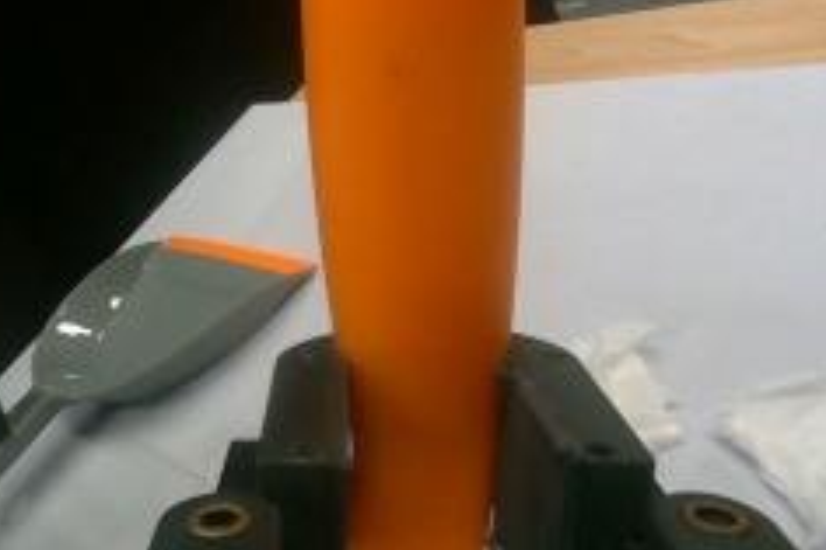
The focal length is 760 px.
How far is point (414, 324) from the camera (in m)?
0.09
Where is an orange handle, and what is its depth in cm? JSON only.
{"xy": [411, 1], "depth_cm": 7.7}
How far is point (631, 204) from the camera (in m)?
0.34
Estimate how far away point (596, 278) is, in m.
0.32
